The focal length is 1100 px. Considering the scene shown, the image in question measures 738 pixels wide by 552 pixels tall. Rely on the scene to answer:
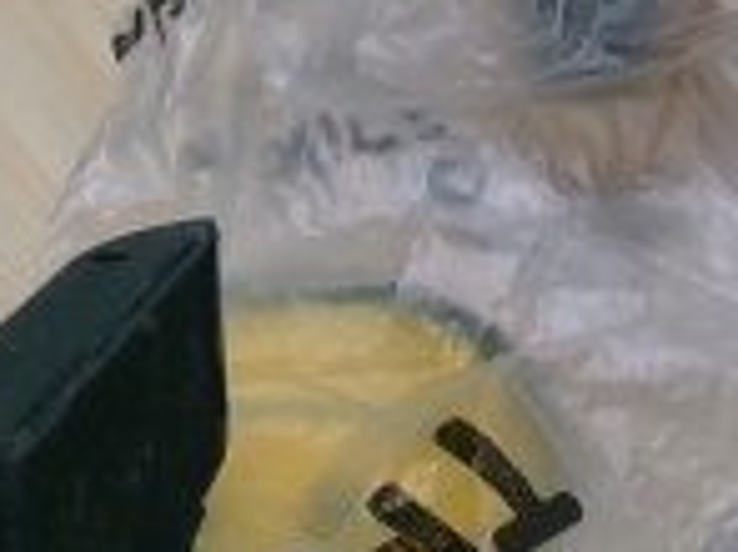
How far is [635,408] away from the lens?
0.20 meters

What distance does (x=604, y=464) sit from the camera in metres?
0.20

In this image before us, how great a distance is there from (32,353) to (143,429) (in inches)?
0.41

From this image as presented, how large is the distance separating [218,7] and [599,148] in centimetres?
8.7

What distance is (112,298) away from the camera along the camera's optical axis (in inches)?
3.33

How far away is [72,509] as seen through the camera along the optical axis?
0.07m

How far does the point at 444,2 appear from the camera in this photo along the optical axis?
227 mm

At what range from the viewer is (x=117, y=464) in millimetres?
78

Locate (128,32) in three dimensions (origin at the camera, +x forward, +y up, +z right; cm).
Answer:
(24.6, 5.4, -5.2)

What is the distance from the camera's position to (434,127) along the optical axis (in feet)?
0.76

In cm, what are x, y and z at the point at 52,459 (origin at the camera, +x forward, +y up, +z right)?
(6.9, -1.1, -1.9)

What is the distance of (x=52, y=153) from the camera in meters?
0.30

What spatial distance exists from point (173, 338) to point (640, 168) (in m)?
0.15

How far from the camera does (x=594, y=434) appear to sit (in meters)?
0.20

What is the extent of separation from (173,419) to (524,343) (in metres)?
0.13

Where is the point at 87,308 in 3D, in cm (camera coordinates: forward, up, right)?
(8.3, -0.2, -2.0)
